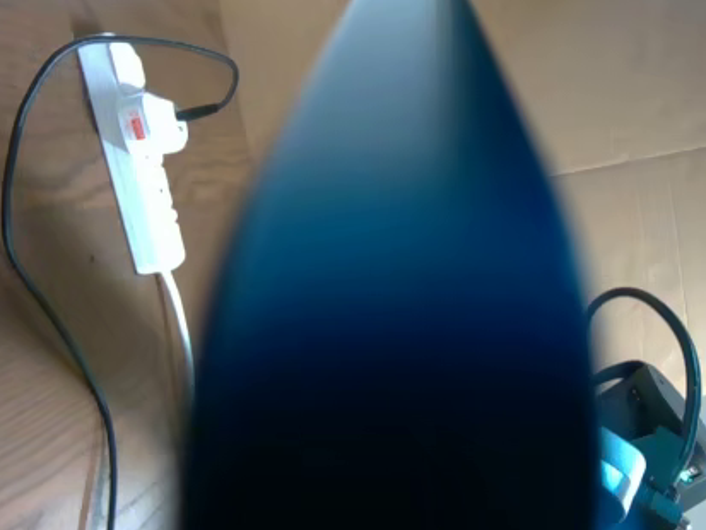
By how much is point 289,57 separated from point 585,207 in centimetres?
52.5

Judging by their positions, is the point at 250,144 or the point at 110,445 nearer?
the point at 110,445

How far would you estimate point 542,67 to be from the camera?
2.731 ft

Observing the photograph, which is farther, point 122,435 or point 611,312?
point 611,312

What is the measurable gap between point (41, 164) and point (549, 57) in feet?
2.32

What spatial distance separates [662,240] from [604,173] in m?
0.14

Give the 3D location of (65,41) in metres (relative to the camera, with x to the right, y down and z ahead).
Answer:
(-0.235, -0.184, 0.484)

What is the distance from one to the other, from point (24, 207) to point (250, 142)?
554 mm

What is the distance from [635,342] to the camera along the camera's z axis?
87.0 cm

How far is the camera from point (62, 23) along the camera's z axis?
483mm

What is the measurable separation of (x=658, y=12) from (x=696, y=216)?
318 millimetres

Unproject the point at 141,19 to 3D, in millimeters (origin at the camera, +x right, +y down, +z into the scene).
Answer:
(-229, -268, 634)

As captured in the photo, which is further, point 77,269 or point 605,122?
point 605,122

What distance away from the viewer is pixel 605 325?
87.2cm

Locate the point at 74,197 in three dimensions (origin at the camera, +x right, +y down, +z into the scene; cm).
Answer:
(-21.5, -5.2, 45.6)

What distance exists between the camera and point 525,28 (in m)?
0.83

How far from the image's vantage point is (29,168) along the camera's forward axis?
1.351 feet

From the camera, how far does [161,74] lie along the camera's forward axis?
2.172 ft

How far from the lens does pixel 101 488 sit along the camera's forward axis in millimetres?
420

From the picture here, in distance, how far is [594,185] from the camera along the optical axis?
0.84 meters

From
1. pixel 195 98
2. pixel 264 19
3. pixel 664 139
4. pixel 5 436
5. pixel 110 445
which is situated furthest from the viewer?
pixel 264 19

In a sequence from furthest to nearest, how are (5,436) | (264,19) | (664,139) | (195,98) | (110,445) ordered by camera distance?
1. (264,19)
2. (664,139)
3. (195,98)
4. (110,445)
5. (5,436)

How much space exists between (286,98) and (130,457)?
2.012 ft
